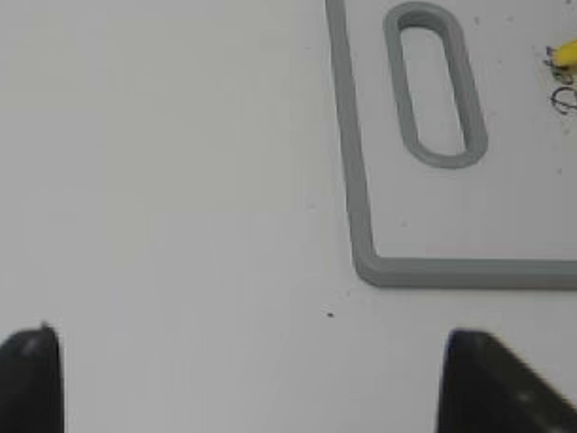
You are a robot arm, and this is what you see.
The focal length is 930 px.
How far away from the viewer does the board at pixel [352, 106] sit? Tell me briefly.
Close to 448 mm.
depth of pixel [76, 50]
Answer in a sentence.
That's 465 mm.
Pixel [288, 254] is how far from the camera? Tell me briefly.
Around 402 mm.
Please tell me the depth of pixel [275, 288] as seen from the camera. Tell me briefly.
Approximately 391 mm.
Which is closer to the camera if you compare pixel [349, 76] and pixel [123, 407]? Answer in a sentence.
Pixel [123, 407] is closest.
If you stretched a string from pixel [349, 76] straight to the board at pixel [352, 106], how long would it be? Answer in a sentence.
The distance is about 20 mm.
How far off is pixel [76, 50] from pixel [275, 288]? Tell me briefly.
Just about 171 mm.
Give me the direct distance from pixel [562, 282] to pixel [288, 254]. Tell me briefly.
approx 115 mm
